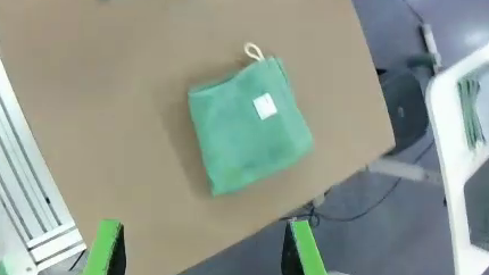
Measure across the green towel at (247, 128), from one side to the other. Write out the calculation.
Real size ≈ 16.0 cm
Edge pixels: (227, 80), (267, 175)
Size in pixels = sqrt((267 - 227)^2 + (175 - 80)^2) = 103 px
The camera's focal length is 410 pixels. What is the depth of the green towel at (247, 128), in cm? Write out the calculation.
Distance from the camera = focal length * real size / size in pixels = 410 * 16.0 / 103 = 63.7 cm
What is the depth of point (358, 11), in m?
1.817
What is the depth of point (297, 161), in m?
0.693
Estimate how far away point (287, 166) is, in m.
0.640
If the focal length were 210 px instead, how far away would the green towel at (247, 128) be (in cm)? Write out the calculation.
Distance from the camera = focal length * real size / size in pixels = 210 * 16.0 / 103 = 32.6 cm
